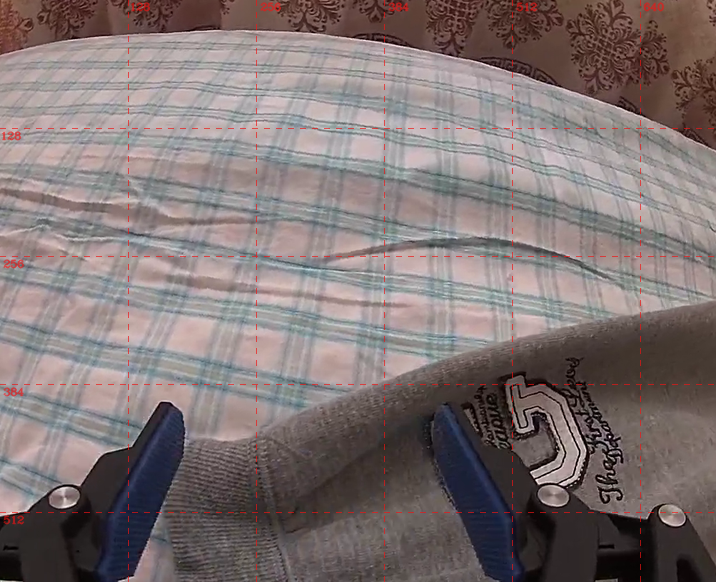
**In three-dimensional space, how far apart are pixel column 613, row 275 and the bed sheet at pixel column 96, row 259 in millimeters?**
Approximately 305mm.

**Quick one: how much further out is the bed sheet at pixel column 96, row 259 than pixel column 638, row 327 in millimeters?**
It's 30mm farther away.

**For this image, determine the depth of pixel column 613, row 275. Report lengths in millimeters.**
That's 248mm.

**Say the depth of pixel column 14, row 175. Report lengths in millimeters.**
The depth is 212mm.

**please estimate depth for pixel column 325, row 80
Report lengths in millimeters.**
About 293mm from the camera.

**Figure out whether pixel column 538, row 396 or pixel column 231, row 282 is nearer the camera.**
It's pixel column 538, row 396.

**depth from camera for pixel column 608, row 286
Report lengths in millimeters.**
Roughly 241mm from the viewpoint.

